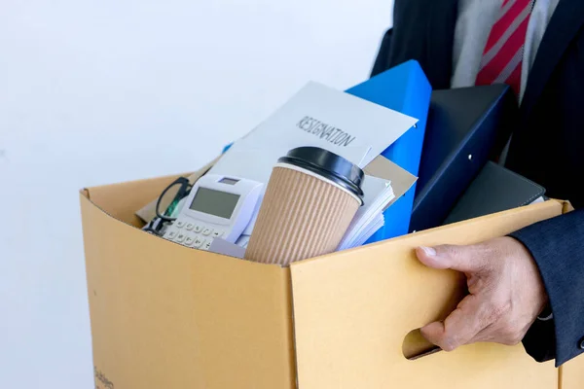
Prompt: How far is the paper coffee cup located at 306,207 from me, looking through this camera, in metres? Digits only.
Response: 0.853

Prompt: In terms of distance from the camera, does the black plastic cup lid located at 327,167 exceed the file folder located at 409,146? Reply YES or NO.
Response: NO

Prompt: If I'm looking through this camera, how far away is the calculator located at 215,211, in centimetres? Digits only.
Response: 104.0

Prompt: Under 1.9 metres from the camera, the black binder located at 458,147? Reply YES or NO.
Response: YES

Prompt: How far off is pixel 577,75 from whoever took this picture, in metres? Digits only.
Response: 1.108

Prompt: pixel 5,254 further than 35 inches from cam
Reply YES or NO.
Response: YES

